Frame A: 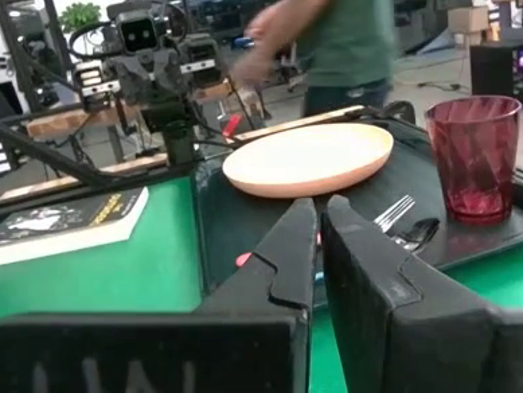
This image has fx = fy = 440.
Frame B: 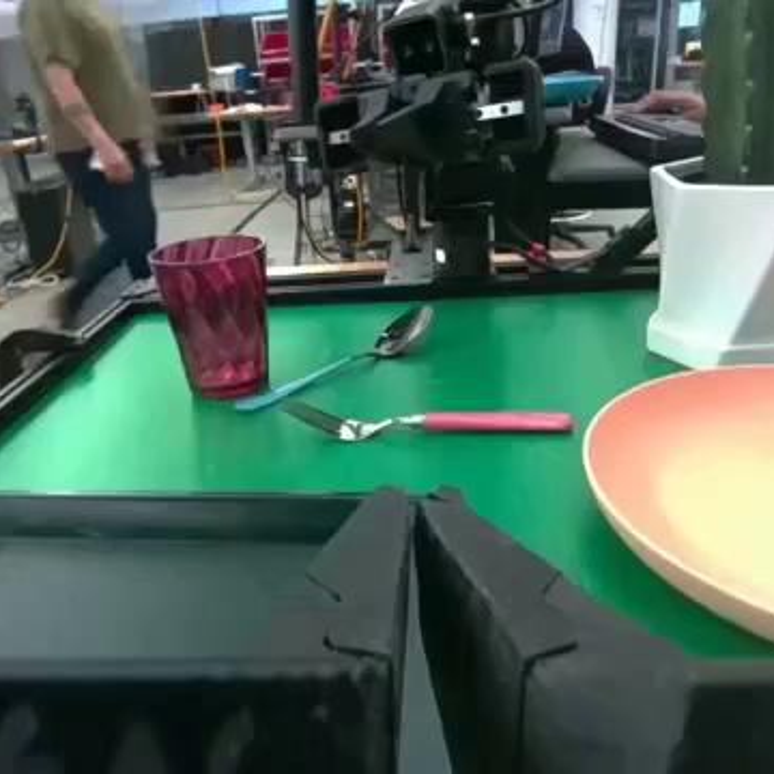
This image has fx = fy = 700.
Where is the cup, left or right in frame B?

left

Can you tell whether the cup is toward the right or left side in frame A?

right

